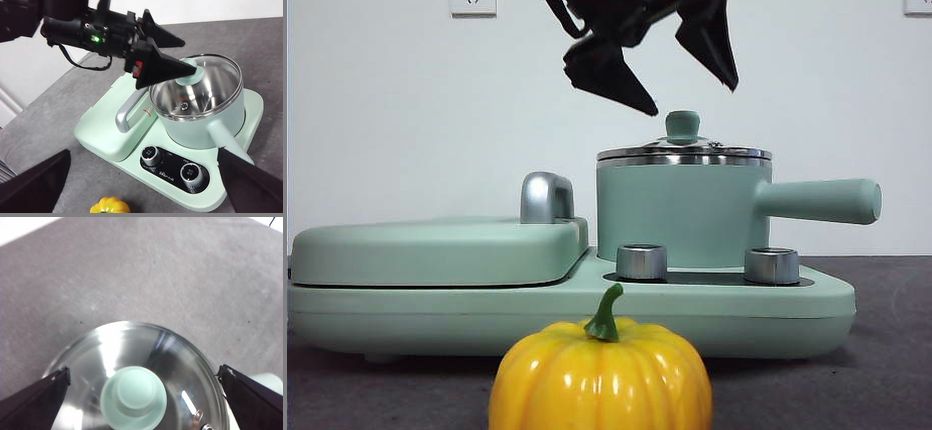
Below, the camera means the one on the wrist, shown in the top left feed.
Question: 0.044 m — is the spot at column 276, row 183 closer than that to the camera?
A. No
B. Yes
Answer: A

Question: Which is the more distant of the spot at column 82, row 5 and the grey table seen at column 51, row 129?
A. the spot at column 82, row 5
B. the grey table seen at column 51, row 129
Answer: B

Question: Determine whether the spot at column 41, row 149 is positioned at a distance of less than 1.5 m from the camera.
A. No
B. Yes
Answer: B

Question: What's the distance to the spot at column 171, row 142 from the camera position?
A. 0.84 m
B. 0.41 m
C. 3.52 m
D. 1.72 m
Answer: B

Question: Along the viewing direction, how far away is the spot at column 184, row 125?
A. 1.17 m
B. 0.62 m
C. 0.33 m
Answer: C

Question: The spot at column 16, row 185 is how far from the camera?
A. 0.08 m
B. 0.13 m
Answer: A

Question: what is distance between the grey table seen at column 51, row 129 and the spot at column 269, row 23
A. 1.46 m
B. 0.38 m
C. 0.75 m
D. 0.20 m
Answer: C

